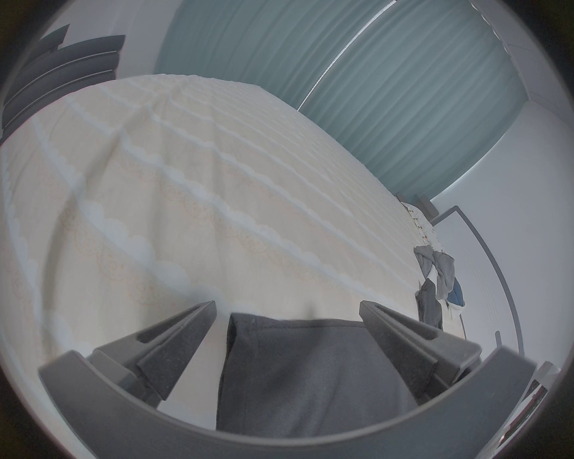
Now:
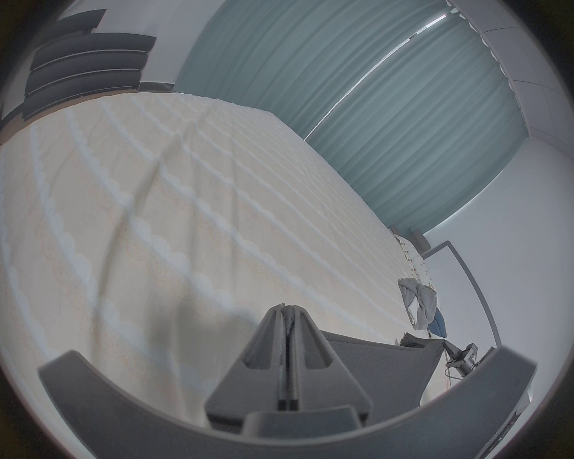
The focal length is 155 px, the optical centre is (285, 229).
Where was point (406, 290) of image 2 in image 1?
[422, 259]
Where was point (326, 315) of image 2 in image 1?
[351, 297]
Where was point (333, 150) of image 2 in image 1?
[328, 119]
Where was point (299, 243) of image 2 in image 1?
[306, 211]
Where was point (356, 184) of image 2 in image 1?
[357, 152]
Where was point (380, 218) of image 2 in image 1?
[385, 187]
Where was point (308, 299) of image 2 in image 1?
[328, 280]
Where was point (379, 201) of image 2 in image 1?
[382, 169]
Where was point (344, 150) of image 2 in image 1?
[341, 118]
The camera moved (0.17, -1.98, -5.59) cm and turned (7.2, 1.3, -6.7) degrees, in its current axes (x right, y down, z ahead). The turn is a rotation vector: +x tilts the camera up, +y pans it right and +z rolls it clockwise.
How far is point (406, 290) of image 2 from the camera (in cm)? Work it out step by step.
Match in image 1: (422, 259)
Lens distortion: too large to triangulate
Depth ≈ 53.4 cm
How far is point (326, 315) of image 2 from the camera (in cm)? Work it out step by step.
Match in image 1: (351, 297)
Lens distortion: too large to triangulate
Depth ≈ 21.6 cm
